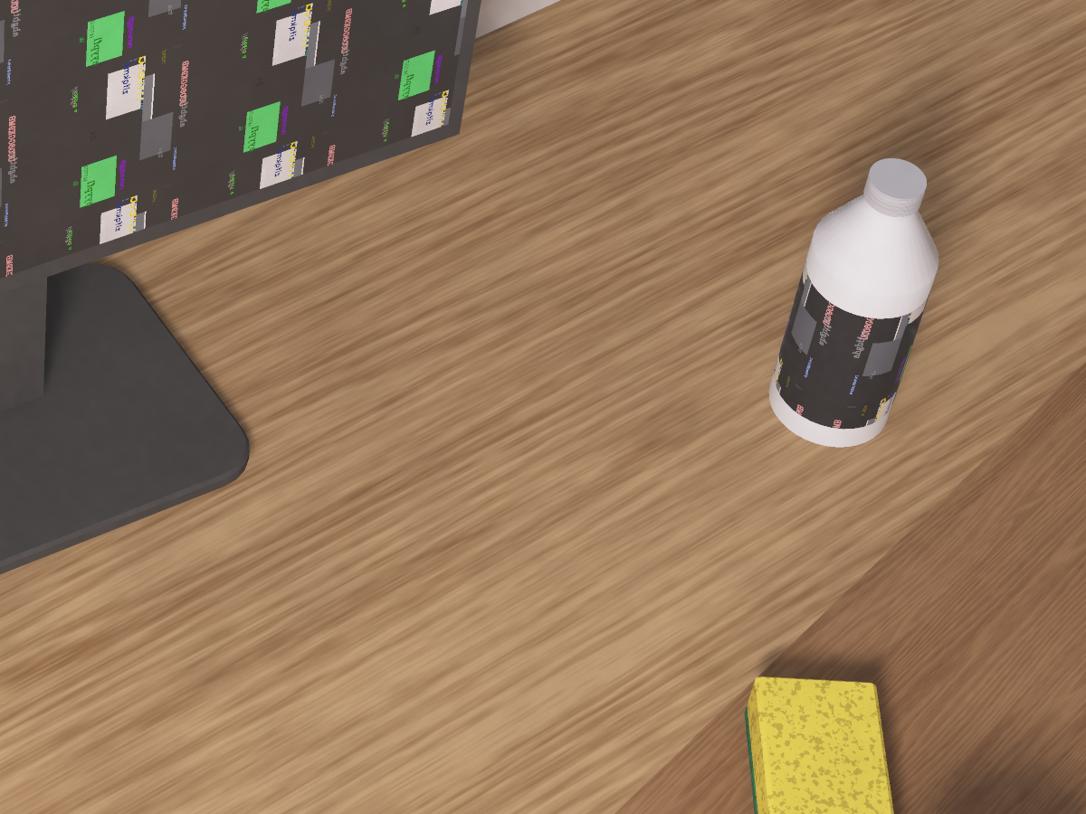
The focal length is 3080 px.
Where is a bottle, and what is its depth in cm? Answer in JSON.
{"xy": [856, 311], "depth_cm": 159.7}
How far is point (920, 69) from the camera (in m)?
1.897
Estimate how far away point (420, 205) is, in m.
1.754
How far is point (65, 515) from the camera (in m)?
1.553
